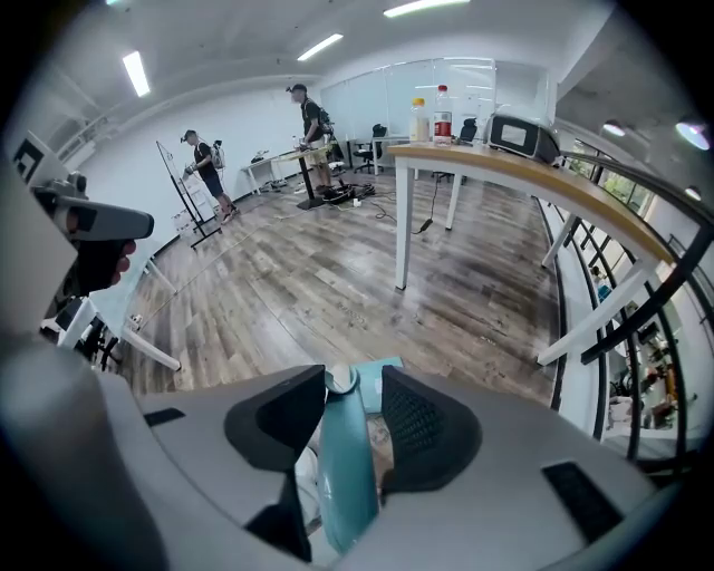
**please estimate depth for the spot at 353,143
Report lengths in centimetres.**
~368.1 cm

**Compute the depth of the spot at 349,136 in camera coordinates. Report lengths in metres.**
~3.715 m

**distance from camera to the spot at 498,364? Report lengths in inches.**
~25.3 in

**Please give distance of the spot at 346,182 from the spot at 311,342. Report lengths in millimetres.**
~3129 mm

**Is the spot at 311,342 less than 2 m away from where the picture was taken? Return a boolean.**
true

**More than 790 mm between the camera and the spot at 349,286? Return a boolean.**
true

